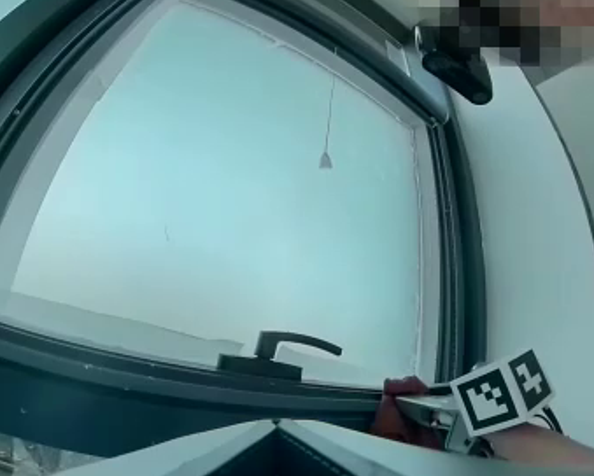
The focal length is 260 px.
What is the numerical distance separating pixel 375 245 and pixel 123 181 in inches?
18.14

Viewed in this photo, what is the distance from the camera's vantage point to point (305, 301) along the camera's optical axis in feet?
1.35

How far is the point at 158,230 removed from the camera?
330 millimetres

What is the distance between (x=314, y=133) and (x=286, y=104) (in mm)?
84

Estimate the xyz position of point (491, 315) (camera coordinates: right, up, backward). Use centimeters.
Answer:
(43.3, -15.1, -50.5)

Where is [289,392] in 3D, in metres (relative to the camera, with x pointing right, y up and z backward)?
(-0.006, -0.187, -0.284)

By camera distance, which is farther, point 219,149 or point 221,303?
point 219,149

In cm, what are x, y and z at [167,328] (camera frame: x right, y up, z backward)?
(-16.2, -10.9, -29.2)

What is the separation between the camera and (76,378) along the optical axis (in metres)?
0.17

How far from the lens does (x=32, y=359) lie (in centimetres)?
15.0

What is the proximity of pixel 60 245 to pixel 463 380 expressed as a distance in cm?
48.7

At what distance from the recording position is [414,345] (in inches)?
20.54

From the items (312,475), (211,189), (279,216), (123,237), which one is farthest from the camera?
(279,216)

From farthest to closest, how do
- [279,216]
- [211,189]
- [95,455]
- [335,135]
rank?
[335,135]
[279,216]
[211,189]
[95,455]

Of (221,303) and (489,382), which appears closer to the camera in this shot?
(489,382)

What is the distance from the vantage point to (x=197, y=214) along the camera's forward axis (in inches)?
14.40

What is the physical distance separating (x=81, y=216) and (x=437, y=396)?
51.7 cm

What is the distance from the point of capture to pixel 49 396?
15.4 centimetres

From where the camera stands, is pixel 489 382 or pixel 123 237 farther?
pixel 123 237

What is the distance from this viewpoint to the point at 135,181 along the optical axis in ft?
1.10

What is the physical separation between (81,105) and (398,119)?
2.527ft

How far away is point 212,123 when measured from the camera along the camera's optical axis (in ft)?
1.42

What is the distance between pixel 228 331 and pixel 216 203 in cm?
18.8
